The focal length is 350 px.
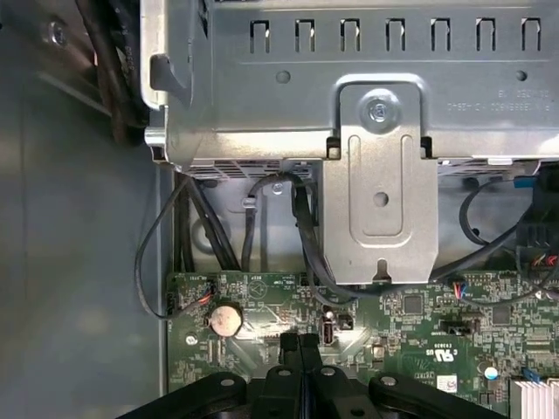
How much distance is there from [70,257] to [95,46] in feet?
0.25

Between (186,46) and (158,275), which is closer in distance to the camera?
(186,46)

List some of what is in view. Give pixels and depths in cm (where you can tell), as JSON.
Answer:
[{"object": "green motherboard", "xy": [393, 341], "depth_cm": 22.7}, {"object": "grey sheet-metal bracket", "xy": [380, 201], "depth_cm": 14.6}, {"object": "black cables", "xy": [303, 230]}]

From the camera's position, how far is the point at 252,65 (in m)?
0.14

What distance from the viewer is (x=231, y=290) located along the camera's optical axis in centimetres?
22.8

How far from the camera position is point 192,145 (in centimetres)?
11.1

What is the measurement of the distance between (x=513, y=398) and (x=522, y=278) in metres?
0.08

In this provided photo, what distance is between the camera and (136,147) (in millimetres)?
189

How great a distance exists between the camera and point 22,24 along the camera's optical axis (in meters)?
0.10

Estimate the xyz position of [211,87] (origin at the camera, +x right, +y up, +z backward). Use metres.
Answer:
(-0.027, 0.052, -0.144)

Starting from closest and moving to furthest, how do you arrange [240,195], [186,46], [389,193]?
[186,46] < [389,193] < [240,195]

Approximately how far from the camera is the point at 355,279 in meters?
0.14

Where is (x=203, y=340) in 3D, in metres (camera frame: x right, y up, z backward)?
(-0.049, -0.084, -0.229)

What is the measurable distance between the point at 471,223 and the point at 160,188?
0.693ft

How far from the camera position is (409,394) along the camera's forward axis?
9.7 centimetres

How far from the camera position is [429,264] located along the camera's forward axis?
0.14 m

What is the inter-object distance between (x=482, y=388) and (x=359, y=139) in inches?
7.72
